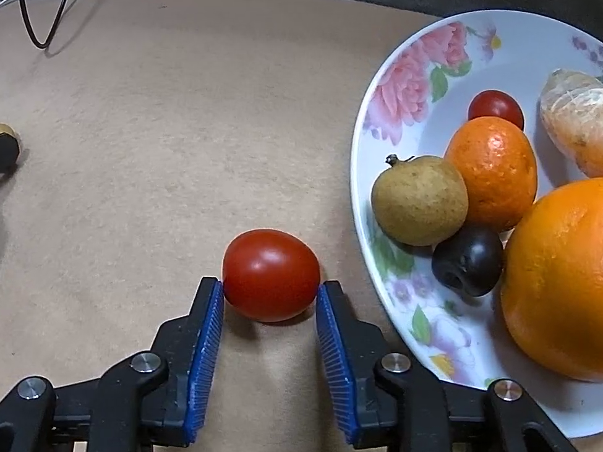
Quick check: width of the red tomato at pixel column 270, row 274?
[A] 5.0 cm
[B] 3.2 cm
[B] 3.2 cm
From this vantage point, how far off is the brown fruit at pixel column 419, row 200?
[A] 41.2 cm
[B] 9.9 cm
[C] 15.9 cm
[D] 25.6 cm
[B] 9.9 cm
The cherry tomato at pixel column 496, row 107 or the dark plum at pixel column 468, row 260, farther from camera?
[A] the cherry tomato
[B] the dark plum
[A] the cherry tomato
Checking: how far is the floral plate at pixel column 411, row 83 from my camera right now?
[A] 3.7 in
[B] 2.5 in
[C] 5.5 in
[C] 5.5 in
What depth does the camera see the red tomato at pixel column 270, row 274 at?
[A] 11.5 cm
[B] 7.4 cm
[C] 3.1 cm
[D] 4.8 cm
[A] 11.5 cm
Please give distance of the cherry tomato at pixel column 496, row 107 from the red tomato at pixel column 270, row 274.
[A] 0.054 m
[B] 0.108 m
[B] 0.108 m
